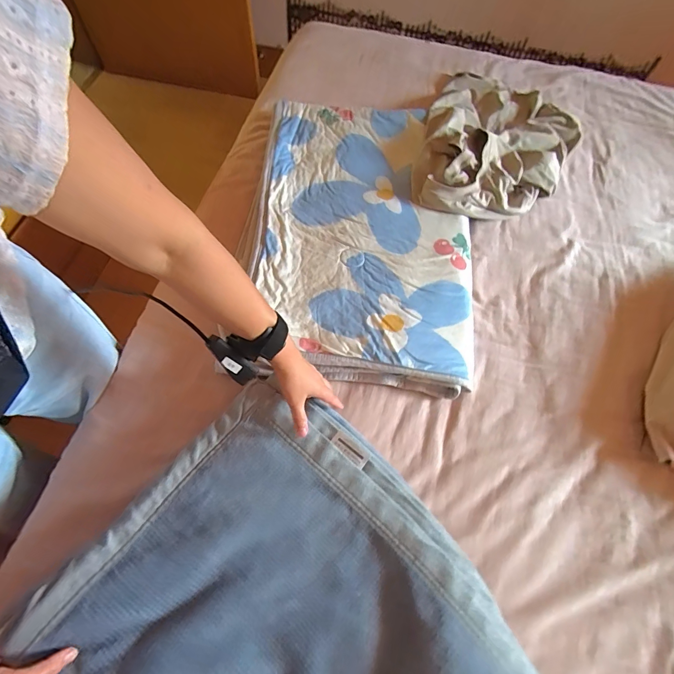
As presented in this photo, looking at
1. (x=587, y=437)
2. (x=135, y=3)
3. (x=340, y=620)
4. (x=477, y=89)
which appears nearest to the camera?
(x=340, y=620)

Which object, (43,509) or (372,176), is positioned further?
(372,176)

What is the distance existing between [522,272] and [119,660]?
87.4 cm

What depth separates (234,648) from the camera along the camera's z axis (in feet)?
1.436

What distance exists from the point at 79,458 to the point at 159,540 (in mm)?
218

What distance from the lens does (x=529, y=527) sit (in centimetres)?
57.5

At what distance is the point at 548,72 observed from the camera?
1.126 metres

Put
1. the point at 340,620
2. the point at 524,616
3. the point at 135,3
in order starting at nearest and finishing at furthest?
the point at 340,620 < the point at 524,616 < the point at 135,3

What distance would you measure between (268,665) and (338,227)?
2.235ft

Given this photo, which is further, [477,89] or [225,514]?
[477,89]

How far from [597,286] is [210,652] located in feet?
2.912

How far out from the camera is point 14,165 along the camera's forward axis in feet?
0.703

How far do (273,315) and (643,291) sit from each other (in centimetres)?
77.3

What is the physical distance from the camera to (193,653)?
1.405ft

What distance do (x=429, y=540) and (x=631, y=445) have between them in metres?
0.408

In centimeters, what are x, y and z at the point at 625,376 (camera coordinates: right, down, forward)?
(53.0, 7.3, 69.1)

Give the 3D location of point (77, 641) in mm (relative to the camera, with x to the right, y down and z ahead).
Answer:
(-293, 344, 425)

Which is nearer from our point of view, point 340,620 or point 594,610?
point 340,620

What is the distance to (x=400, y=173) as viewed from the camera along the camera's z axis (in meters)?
0.822

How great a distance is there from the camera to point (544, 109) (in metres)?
0.971

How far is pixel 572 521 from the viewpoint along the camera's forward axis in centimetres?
58.1

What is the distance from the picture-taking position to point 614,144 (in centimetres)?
96.7

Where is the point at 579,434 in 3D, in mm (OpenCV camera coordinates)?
(413, 165, 640)
